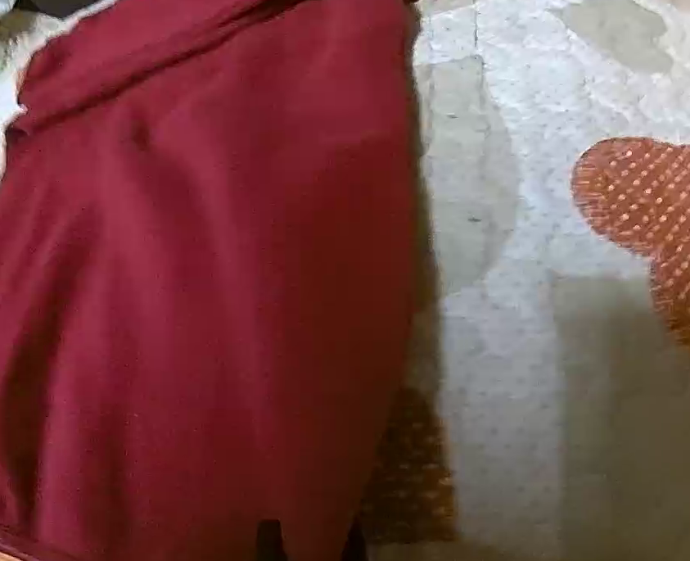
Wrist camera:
<question>I want to know how far point (122,254) is from the camera. Report lengths in m.</question>
<answer>roughly 0.199 metres</answer>
<question>Is point (131,490) in excess of 0.3 metres from the lens? Reply YES or NO.</question>
<answer>NO</answer>
<question>Please tell me the depth of point (459,314) as seen from the camera. Report lengths in m.</question>
<answer>roughly 0.148 metres</answer>
<question>Is point (561,192) out past 0.08 metres from the camera? Reply YES or NO.</question>
<answer>YES</answer>
<question>Tell me which of point (328,482) and point (147,19) is more distant from the lens.</question>
<answer>point (147,19)</answer>
<question>From the camera's point of view, is point (565,304) more than 0.2 metres away? Reply YES or NO.</question>
<answer>NO</answer>
